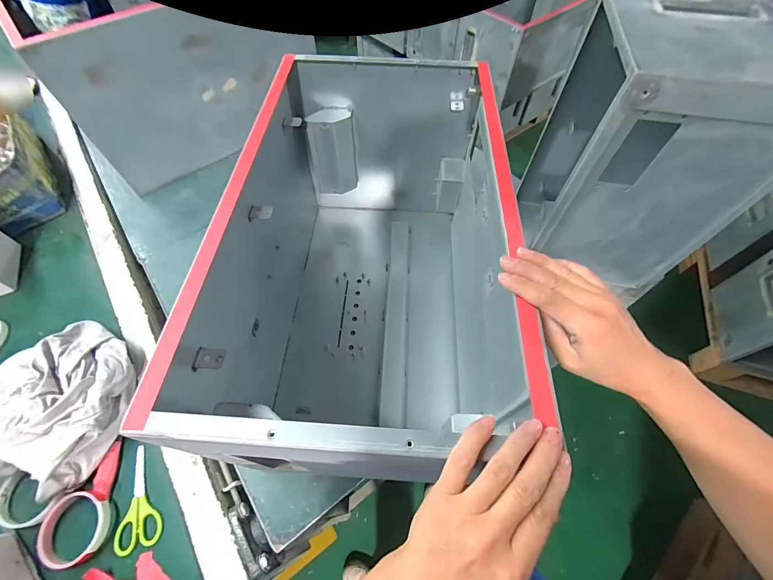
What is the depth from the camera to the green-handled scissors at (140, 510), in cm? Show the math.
Edge pixels: (144, 447), (116, 555)
Physical span parallel to the image plane ~ 15.4 cm
Span in the image = sqrt((144 - 116)**2 + (555 - 447)**2) = 112 px
Focal length ~ 340 px
Distance from the camera = focal length * physical span / span in the image = 340 * 15.4 / 112 = 46.8 cm
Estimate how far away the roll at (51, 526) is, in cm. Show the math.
Edge pixels: (74, 491), (74, 566)
Physical span parallel to the image plane ~ 9.9 cm
Span in the image = 566 - 491 = 75 px
Distance from the camera = focal length * physical span / span in the image = 340 * 9.9 / 75 = 44.9 cm
